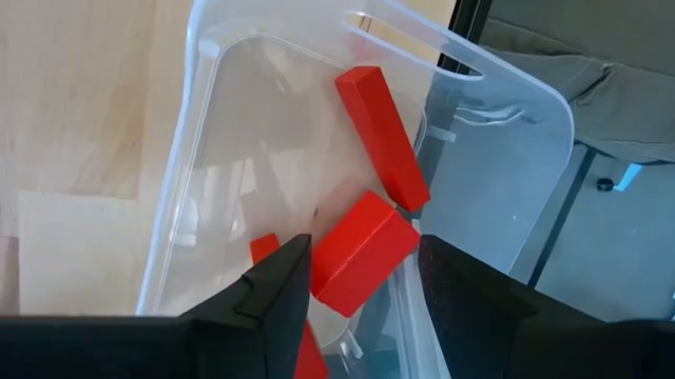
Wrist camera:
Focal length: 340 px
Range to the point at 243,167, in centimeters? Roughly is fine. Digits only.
17
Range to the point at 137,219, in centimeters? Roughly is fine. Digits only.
16
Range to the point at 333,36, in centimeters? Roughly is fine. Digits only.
16
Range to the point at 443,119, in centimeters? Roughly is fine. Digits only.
20
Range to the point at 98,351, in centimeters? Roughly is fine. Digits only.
3
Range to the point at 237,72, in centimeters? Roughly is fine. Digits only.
16
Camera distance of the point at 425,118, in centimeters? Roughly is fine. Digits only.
20
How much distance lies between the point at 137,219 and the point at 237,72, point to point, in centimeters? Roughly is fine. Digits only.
9
